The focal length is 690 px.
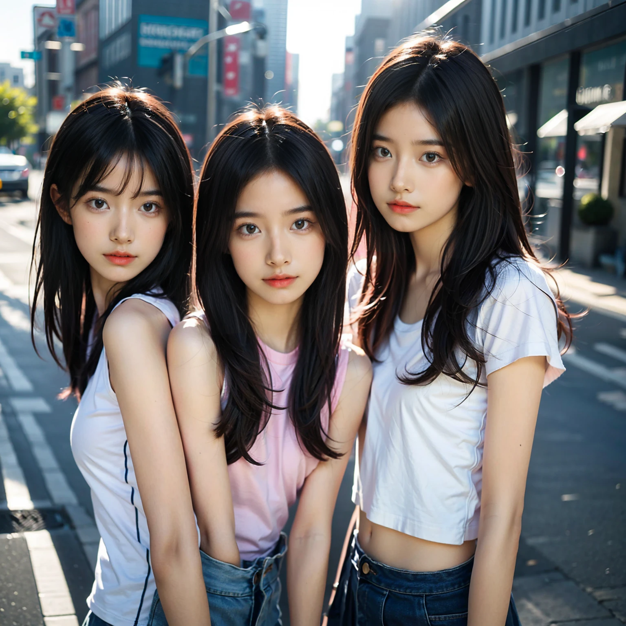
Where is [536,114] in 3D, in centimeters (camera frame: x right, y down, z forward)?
(498, -442, 1546)

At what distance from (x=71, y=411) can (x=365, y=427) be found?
4.17 meters

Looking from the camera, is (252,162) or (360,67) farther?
(360,67)

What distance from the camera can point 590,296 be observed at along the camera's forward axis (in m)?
10.9

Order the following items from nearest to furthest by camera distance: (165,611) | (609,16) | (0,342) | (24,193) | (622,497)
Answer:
1. (165,611)
2. (609,16)
3. (622,497)
4. (0,342)
5. (24,193)

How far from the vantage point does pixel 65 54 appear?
1323 cm

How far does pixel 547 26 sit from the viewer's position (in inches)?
248

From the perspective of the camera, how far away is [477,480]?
69.1 inches

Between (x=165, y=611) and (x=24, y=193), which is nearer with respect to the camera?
(x=165, y=611)

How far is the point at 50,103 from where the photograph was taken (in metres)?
16.7

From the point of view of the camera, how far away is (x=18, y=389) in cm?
611

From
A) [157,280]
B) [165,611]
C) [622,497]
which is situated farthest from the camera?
[622,497]

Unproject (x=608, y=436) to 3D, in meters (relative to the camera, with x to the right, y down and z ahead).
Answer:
(2.28, 0.96, 5.36)

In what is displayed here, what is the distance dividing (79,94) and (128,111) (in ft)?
92.2

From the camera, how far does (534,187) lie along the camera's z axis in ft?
48.4

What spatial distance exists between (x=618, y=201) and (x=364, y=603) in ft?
46.1

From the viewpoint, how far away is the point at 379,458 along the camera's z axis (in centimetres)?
181

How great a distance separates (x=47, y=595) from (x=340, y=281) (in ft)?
7.14

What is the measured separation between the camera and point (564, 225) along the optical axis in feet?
47.3

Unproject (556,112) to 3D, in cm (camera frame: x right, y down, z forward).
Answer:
(512, -422, 1458)

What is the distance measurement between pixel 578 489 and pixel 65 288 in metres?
3.65

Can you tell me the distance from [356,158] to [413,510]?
97 centimetres

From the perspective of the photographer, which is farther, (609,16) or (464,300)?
(609,16)
